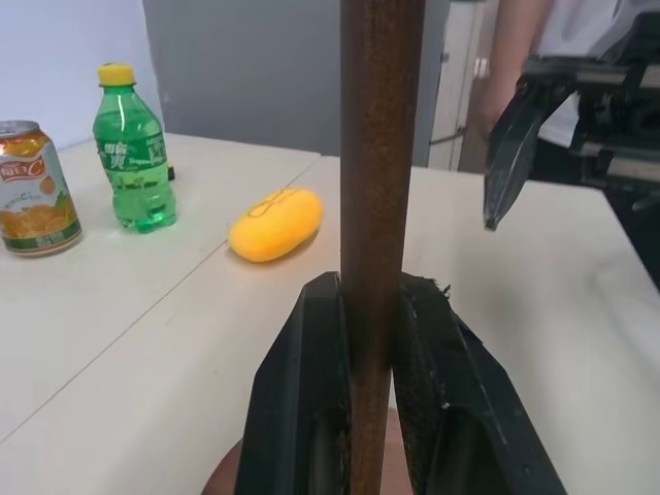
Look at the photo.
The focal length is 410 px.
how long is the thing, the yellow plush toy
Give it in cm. 10cm
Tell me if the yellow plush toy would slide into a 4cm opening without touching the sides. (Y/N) N
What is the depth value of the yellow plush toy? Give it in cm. 37cm
